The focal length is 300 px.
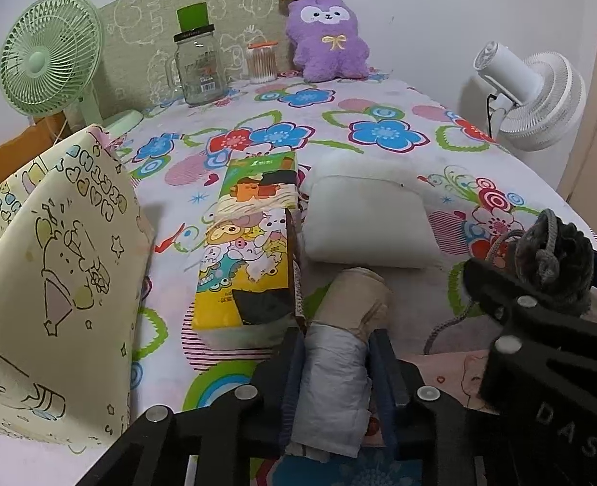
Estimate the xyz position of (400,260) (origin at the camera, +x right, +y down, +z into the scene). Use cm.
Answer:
(5.4, 0.9, 14.9)

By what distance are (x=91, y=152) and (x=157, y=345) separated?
112mm

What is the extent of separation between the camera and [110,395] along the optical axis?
0.10m

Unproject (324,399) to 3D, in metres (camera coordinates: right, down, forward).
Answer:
(0.008, 0.056, 0.096)

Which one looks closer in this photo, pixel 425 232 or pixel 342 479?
pixel 342 479

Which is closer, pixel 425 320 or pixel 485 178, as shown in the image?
pixel 425 320

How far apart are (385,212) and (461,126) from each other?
0.23 metres

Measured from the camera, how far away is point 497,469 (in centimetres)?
4.5

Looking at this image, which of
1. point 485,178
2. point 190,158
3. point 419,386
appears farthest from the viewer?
point 190,158

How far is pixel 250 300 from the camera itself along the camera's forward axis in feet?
0.41

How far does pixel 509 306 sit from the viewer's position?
8.0 cm

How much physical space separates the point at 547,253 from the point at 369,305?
0.08 meters

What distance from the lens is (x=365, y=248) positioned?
151 mm

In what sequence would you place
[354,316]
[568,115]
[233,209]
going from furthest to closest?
[568,115] > [233,209] > [354,316]

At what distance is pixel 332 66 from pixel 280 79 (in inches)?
4.43

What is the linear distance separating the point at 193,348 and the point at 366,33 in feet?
2.23

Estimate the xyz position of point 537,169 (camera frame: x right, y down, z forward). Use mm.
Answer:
(891, -300, 833)

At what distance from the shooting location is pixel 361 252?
152 mm

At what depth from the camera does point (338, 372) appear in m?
0.10

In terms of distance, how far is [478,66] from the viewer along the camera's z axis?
19.56 inches

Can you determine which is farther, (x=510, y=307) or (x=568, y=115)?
(x=568, y=115)

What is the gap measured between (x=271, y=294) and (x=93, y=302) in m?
0.09

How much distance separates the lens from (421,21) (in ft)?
1.67
